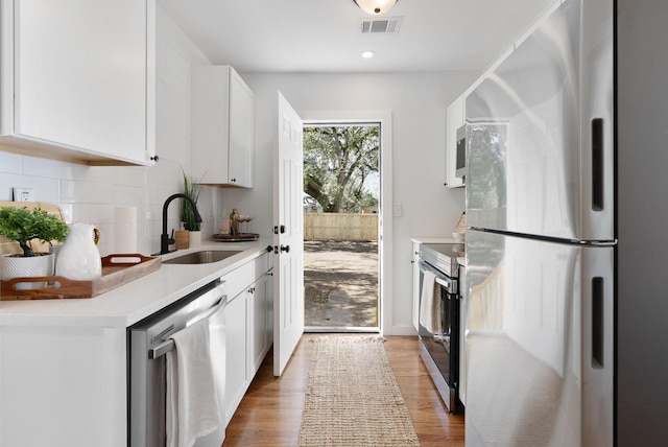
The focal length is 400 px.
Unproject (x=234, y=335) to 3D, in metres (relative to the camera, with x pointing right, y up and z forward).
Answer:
(-0.53, -0.59, 2.10)

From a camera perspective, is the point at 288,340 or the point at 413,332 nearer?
the point at 288,340

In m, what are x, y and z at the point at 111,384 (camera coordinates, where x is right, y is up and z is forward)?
(-0.57, -0.42, 1.02)

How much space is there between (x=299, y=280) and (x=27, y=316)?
248 centimetres

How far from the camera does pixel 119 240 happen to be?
188 cm

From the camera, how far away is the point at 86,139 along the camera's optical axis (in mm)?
1333

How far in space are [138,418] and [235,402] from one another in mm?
1104

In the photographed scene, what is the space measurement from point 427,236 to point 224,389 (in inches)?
93.3

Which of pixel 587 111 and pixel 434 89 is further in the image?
pixel 434 89

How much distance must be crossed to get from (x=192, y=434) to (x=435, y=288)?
174 centimetres

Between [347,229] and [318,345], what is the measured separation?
7.60 feet

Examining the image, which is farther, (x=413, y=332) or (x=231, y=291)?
(x=413, y=332)

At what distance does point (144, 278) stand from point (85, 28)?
0.90m

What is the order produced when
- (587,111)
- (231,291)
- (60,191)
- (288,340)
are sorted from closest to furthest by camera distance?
1. (587,111)
2. (60,191)
3. (231,291)
4. (288,340)

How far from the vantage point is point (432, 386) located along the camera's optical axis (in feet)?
8.60

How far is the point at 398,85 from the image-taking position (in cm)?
365

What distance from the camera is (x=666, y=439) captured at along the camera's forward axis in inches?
33.1

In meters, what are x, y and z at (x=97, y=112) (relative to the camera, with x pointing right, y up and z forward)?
(-0.83, 0.39, 1.39)

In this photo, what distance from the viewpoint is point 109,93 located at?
1.46m

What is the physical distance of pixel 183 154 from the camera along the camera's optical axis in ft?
9.50

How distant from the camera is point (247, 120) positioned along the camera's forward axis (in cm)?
345

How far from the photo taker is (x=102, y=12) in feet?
4.65

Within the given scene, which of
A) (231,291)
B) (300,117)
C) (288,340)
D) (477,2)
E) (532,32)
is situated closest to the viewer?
(532,32)
